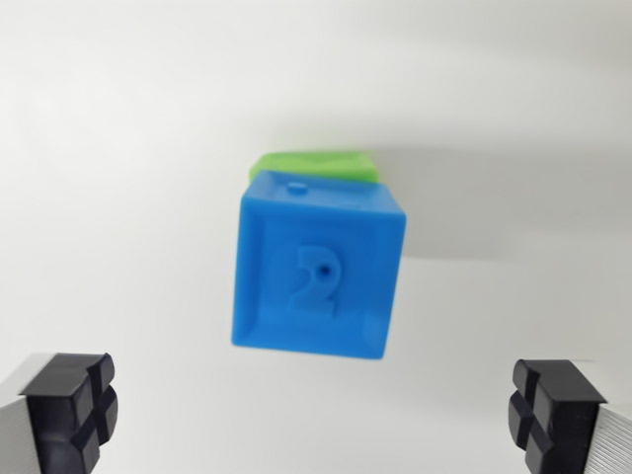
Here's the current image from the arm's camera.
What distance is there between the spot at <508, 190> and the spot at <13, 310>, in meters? Roughly 0.276 m.
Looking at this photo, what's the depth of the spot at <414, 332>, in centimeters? Roughly 28.4 cm.
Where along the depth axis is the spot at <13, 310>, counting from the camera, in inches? Roughly 11.0 in.
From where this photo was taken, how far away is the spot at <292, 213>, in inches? Roughly 6.3 in.
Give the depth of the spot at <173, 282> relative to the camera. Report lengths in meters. Roughly 0.275 m.
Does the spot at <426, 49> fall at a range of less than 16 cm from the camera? No.
